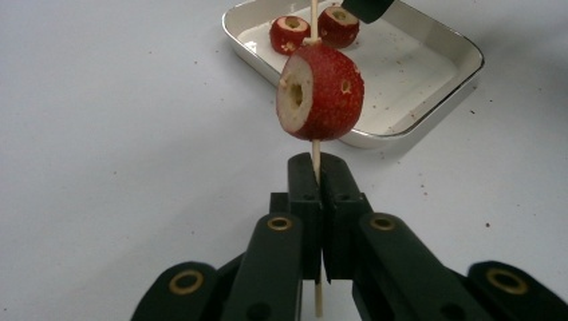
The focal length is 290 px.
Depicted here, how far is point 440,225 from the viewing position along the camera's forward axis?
0.481 feet

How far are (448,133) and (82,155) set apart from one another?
212mm

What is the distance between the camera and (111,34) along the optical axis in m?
0.204

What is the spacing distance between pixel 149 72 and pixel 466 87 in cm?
22.5

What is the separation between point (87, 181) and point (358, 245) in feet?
0.433

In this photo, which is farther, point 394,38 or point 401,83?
point 394,38

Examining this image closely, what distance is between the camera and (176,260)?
122 millimetres

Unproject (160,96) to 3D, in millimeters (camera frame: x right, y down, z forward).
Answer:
(-75, -38, 174)

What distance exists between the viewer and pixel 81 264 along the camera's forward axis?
117 millimetres

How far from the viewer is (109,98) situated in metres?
0.169

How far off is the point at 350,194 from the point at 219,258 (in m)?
0.075

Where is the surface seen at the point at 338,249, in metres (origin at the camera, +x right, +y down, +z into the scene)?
(0.014, 0.022, 0.073)

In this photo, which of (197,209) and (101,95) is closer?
(197,209)

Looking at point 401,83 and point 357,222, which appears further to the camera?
point 401,83

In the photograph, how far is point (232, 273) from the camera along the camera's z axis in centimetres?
6.5

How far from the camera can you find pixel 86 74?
0.179 meters

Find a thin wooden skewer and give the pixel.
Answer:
(316, 153)

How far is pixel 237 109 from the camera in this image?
17.6cm
